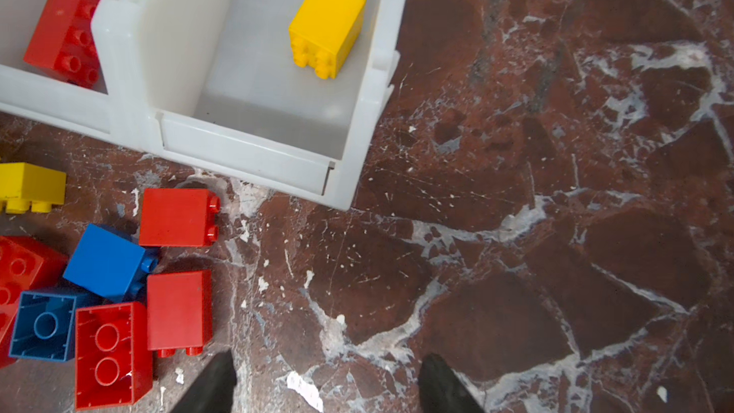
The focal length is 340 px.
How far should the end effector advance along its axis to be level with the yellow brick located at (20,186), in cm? Approximately 10.6 centimeters.
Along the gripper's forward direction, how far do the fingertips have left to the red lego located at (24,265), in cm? Approximately 8.9 centimeters.
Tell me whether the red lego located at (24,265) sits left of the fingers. Yes.
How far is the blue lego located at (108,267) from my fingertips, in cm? Approximately 16.0 centimeters.
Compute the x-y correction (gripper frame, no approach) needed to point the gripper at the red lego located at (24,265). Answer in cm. Left by 16.5 centimeters, down by 4.1 centimeters.
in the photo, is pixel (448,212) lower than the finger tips No.
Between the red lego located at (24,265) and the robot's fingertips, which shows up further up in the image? The red lego located at (24,265).
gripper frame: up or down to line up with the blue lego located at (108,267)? Down.
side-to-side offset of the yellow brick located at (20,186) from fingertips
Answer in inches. Left by 6.5 inches.
